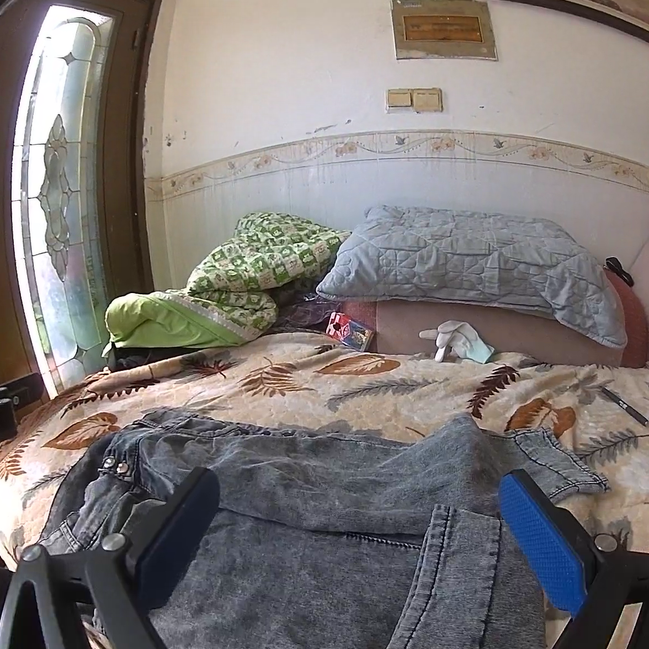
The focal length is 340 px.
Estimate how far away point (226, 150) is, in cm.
99.1
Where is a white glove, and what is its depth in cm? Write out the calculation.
Pixel: (452, 340)
Opposite edges: (456, 356), (458, 321)
Size in the image = sqrt((458 - 456)^2 + (356 - 321)^2) = 35 px
Physical size: about 7.7 cm
Depth = focal length * physical size / size in the image = 340 * 7.7 / 35 = 74.8 cm
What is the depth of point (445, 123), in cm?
80.5
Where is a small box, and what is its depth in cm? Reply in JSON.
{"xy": [350, 328], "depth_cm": 80.5}
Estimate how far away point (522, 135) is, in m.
0.754
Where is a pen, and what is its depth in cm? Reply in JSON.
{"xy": [626, 406], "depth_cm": 47.4}
